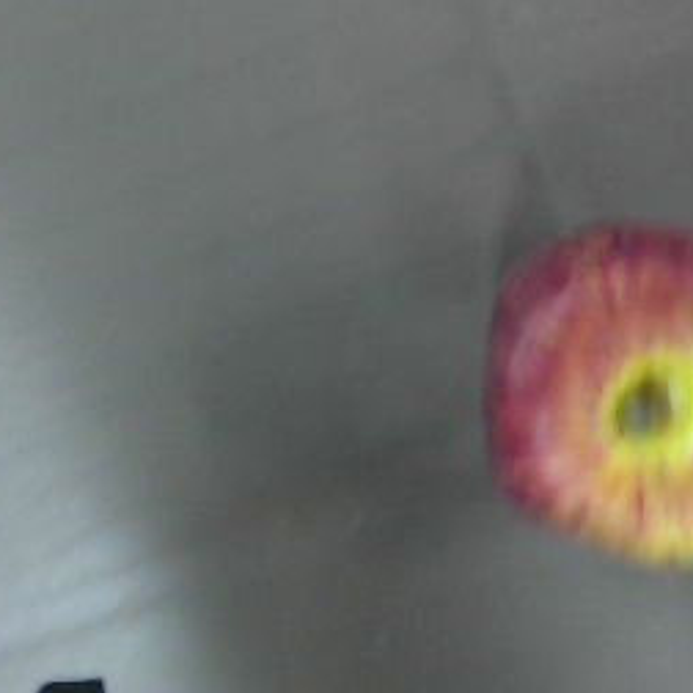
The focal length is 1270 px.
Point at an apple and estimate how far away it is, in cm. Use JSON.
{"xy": [639, 408], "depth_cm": 27.0}
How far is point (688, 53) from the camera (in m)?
0.322
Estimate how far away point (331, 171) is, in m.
0.325
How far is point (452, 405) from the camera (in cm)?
33.1
